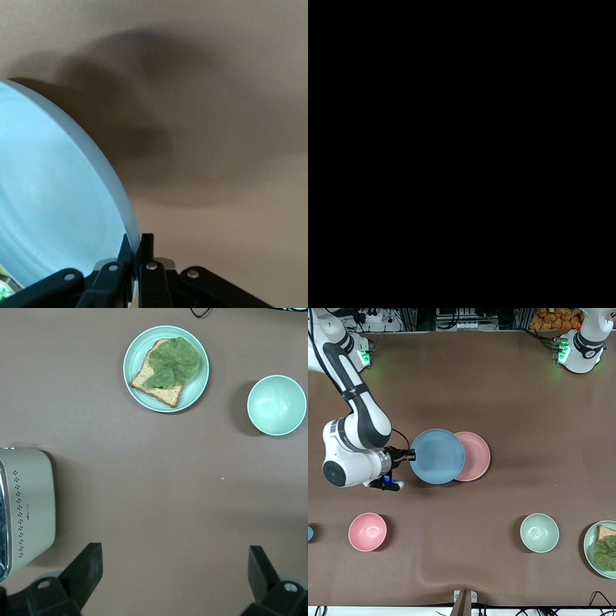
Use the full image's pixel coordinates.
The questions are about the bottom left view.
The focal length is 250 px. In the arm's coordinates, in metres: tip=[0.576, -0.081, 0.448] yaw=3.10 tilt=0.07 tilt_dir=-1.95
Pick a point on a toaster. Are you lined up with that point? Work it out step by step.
Toaster: at (17, 508)
Going straight down, the gripper lands at: (183, 486)
Error right in the image ~ -0.310 m
Error up in the image ~ -0.019 m
Image right, in the arm's axes = (cos(yaw), sin(yaw)) = (cos(3.10), sin(3.10)) = (-0.999, 0.042)
Image up, in the arm's axes = (-sin(yaw), cos(yaw)) = (-0.042, -0.999)
Move = error right * image right + error up * image up = -0.310 * (-0.999, 0.042) + (-0.019) * (-0.042, -0.999) = (0.310, 0.006) m
Goal = tip + move = (0.576, -0.081) + (0.310, 0.006) = (0.886, -0.075) m
Length of the move = sqrt(0.310**2 + 0.006**2) = 0.310 m
Lined up (within 0.02 m)? 0.310 >= 0.02, so no
